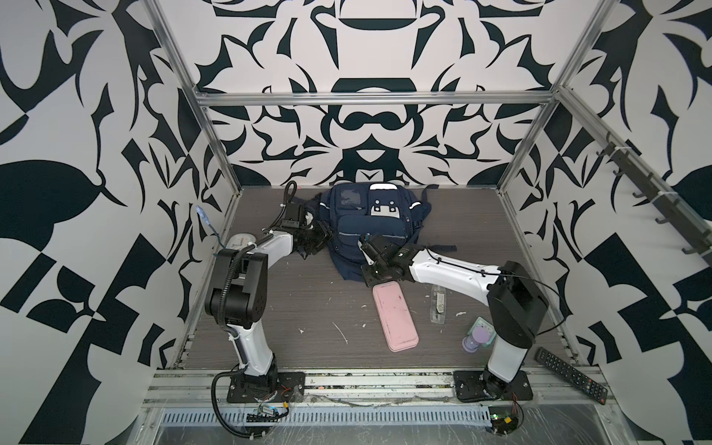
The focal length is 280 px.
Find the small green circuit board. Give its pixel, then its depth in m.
(507, 424), 0.717 m
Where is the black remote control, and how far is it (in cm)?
(560, 367), 77.7 cm
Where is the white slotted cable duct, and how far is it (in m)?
(442, 414), 0.723 m
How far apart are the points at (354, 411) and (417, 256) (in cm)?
44.5
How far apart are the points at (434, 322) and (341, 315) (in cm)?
29.1
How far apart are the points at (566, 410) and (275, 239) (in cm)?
86.1
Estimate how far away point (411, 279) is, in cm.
63.6
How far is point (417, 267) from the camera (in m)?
0.604
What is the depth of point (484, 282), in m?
0.503
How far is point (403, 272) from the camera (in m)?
0.642
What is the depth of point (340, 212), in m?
1.079
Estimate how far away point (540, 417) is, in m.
0.716
